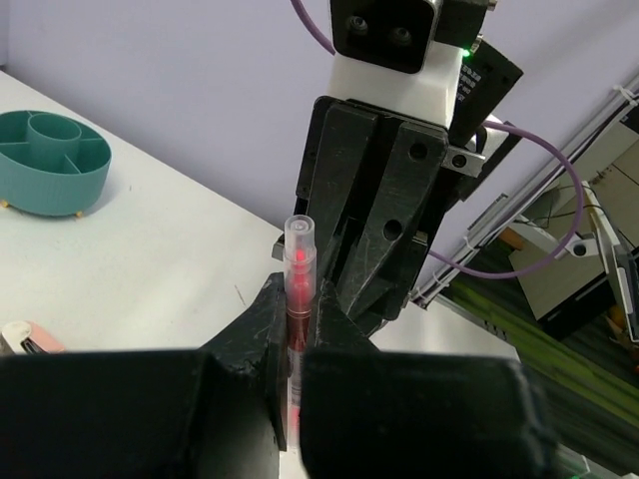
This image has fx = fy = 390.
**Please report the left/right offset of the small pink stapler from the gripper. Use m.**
Left by 0.312 m.

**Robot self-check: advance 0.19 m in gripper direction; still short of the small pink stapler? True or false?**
False.

